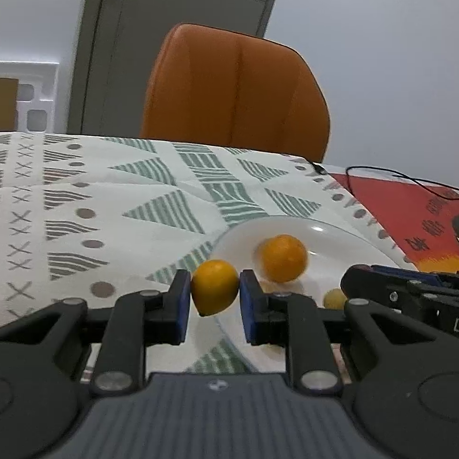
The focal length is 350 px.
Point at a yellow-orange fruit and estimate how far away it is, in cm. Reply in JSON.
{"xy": [214, 287], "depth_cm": 13.8}
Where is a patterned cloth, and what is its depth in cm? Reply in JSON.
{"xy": [32, 210], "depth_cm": 29.1}
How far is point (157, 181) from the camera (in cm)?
38.8
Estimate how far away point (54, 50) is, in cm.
135.5
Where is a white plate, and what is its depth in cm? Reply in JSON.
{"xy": [338, 236], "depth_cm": 33.1}
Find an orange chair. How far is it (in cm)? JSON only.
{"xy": [237, 92], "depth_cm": 78.3}
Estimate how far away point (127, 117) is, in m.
1.652
